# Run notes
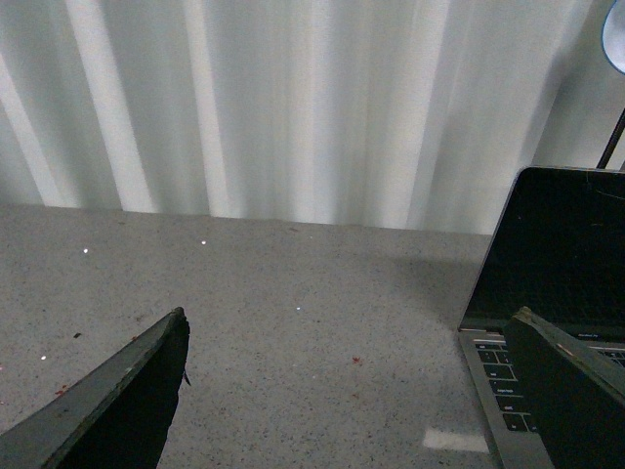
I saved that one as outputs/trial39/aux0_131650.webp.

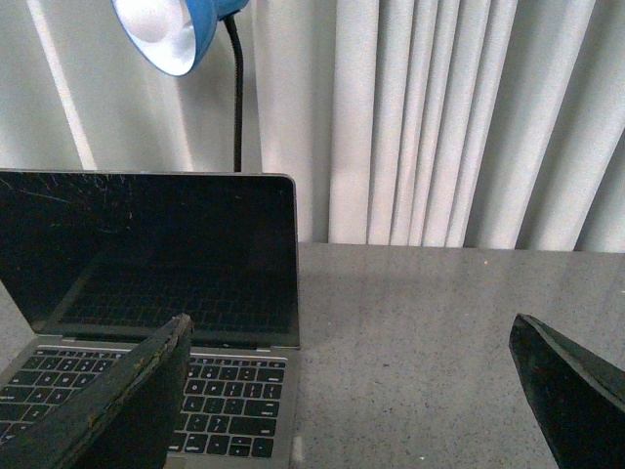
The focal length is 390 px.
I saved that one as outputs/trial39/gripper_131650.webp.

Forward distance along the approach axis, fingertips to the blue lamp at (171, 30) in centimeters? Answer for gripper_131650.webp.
Projected onto the approach axis, the distance from the fingertips to the blue lamp at (171, 30) comes to 33.4 centimetres.

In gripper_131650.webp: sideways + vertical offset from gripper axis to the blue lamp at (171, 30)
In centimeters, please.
To point right at the blue lamp at (171, 30), I need to shift 14.2 centimetres left and 5.9 centimetres up.

